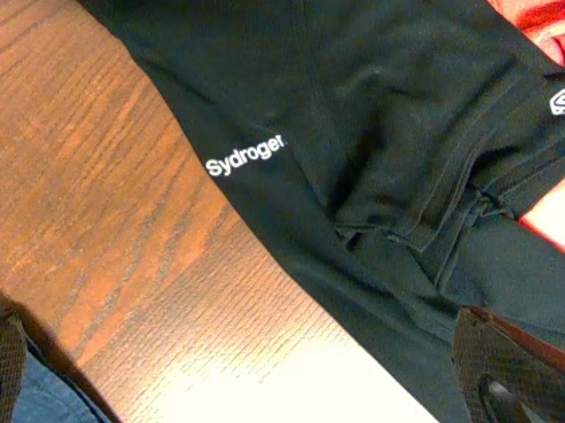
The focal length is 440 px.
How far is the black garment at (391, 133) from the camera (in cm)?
29.8
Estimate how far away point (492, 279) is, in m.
0.290
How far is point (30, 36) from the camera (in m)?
0.310
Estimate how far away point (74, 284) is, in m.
0.310
